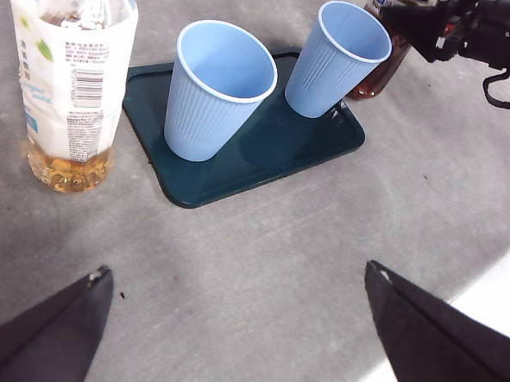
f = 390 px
Input: If the robot turned its wrist camera as little as possible so that the bottle at 75,20 ended up dead centre, would it turn right or left?
Output: left
Input: Annotating this image, I draw a line starting at the gripper and ending at the bottle at 75,20. Does it head right or left?
Output: left
